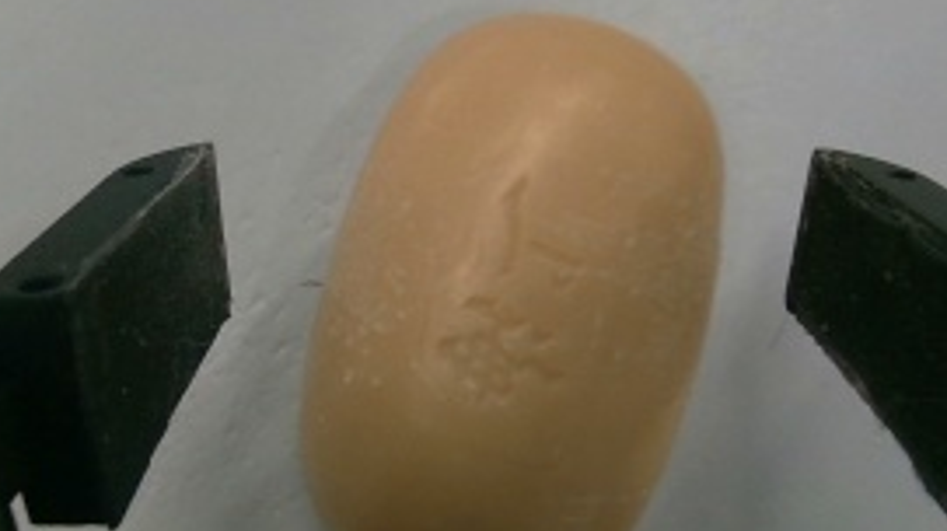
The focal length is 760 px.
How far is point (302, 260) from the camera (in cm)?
13.6
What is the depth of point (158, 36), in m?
0.142
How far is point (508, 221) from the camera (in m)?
0.108
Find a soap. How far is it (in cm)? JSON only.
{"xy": [508, 326], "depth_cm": 10.6}
